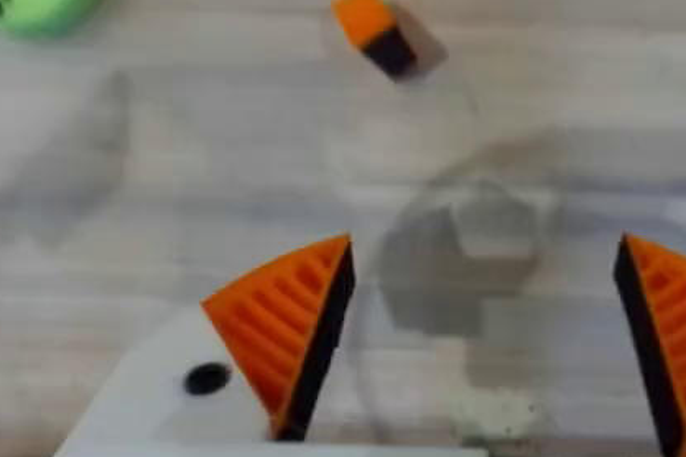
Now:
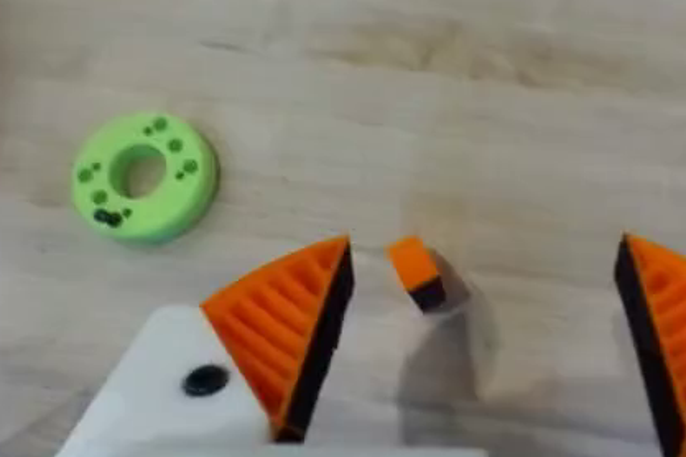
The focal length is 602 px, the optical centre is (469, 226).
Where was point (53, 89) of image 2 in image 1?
out of view
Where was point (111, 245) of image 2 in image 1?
[5, 42]
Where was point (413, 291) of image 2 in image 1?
[366, 47]
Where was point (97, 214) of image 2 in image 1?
out of view
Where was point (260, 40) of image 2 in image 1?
out of view
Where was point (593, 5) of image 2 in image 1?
out of view
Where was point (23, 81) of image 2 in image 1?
out of view
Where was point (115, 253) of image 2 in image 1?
[15, 52]
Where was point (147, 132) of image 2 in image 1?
out of view
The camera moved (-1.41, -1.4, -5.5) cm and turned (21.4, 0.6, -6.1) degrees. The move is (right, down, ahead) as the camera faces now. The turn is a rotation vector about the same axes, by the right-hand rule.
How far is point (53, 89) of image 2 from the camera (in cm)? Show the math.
Match in image 1: out of view, so can't triangulate
Estimated depth ≈ 43.8 cm
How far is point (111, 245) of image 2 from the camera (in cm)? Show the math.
Match in image 1: (5, 42)
Lens distortion: small
Without the rotation = (5, 42) rotated by (-21.4, -0.6, 6.1) degrees = (30, 226)
Shift in x = 30 - 111 = -81 px
Pixels from centre = 30 - 469 = -439 px
Depth = (focal length * move right - pixels from centre * move ahead) / shift = (602 * (-1.41) - (-439) * (-5.5)) / (-81) = (-848.82 - 2414.5) / (-81) = -3263.32 / (-81) = 40.3 cm
